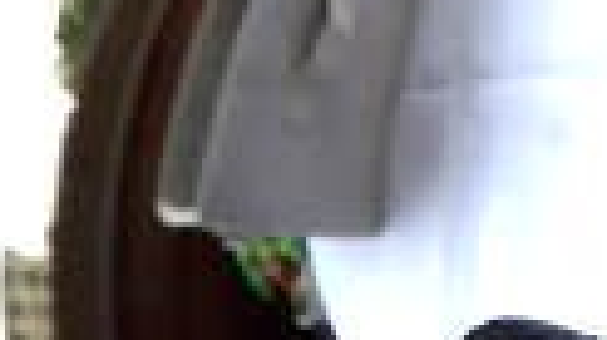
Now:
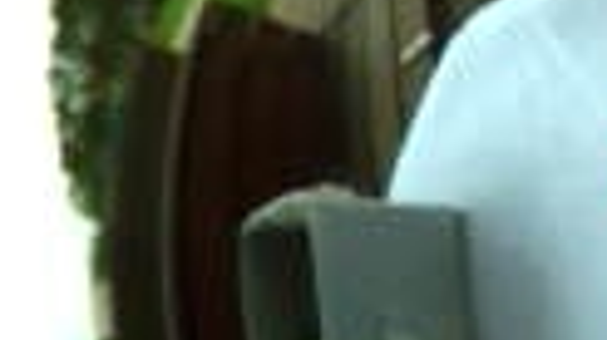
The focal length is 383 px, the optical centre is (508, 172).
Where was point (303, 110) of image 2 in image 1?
out of view
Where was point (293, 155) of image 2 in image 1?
hidden
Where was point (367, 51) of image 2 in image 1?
out of view
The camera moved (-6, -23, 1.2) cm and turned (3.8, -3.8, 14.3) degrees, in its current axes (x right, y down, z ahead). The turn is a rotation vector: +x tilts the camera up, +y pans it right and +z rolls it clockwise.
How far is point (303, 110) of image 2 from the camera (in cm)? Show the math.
In image 1: out of view, so can't triangulate
Estimated depth ≈ 123.2 cm
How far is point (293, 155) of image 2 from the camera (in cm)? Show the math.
In image 1: hidden, so can't triangulate
Estimated depth ≈ 116.0 cm
